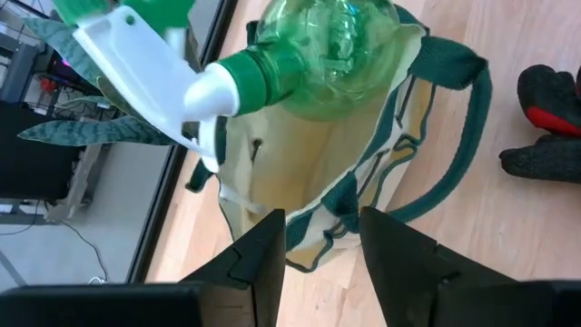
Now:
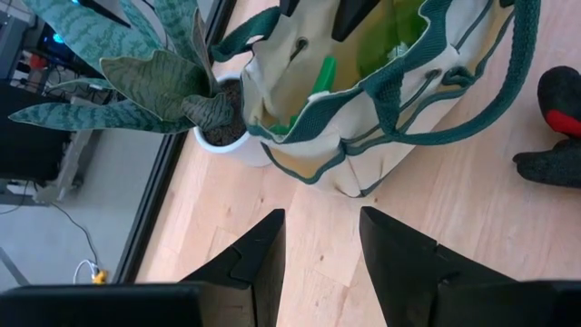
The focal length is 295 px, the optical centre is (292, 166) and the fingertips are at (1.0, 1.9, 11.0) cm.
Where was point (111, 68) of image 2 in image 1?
[107, 86]
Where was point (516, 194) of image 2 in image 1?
[506, 190]
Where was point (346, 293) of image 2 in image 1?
[345, 295]
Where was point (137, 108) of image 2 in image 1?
[137, 123]
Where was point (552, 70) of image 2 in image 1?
[529, 69]
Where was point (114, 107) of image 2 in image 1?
[116, 123]
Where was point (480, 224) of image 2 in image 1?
[472, 221]
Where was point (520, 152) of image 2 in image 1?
[506, 148]
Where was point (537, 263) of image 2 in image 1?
[529, 257]
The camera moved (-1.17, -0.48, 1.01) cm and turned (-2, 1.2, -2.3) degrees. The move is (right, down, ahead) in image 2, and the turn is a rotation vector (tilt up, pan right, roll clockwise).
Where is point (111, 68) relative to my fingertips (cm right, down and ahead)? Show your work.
Same point in image 1: (107, 86)
Lens distortion: small
Corrected for the turn = (107, 86) rotated by (2, -1.2, 2.3) degrees = (100, 66)
Parallax in x = 100 - 111 = -11 px
Pixels from centre = 100 - 292 = -192 px
Depth = (focal length * move right - pixels from centre * move ahead) / parallax = (295 * (-1.17) - (-192) * 1.01) / (-11) = (-345.15 - (-193.92)) / (-11) = -151.23 / (-11) = 13.7 cm
Right of the camera = (x - centre x) * depth / focal length = (111 - 292) * 13.7 / 295 = -8.4 cm
Down from the camera = (y - centre y) * depth / focal length = (68 - 166) * 13.7 / 295 = -4.6 cm
Offset = (right, down, depth) - fingertips = (-8.4, -4.6, 13.7) - (1.0, 1.9, 11.0) = (-9.4, -6.5, 2.7) cm
Is that point where the fingertips would close? no
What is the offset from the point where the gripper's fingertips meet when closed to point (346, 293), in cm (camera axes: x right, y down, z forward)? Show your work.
Same point in image 1: (345, 295)
Lens distortion: small
Corrected for the turn = (345, 295) rotated by (2, -1.2, 2.3) degrees = (333, 284)
Parallax in x = 333 - 346 = -13 px
Pixels from centre = 333 - 292 = 41 px
Depth = (focal length * move right - pixels from centre * move ahead) / parallax = (295 * (-1.17) - 41 * 1.01) / (-13) = (-345.15 - 41.41) / (-13) = -386.56 / (-13) = 29.7 cm
Right of the camera = (x - centre x) * depth / focal length = (346 - 292) * 29.7 / 295 = 5.4 cm
Down from the camera = (y - centre y) * depth / focal length = (293 - 166) * 29.7 / 295 = 12.8 cm
Offset = (right, down, depth) - fingertips = (5.4, 12.8, 29.7) - (1.0, 1.9, 11.0) = (4.4, 10.9, 18.7) cm
Is that point where the fingertips would close? no
